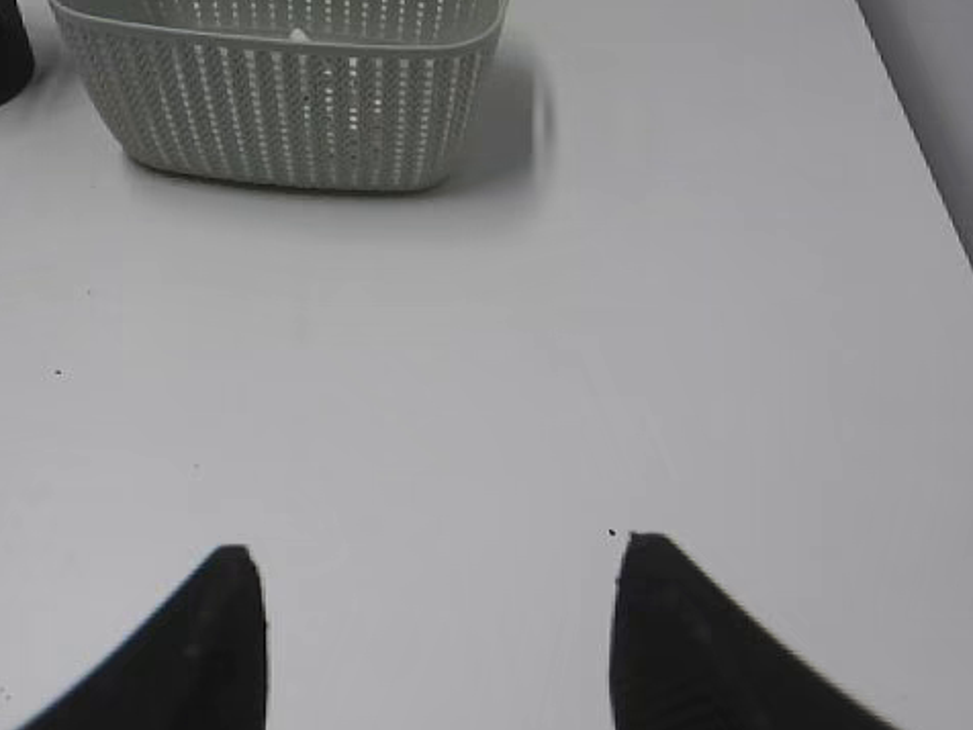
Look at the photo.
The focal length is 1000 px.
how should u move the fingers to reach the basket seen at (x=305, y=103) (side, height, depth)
2.1 in to the left / 0.6 in up / 14.0 in forward
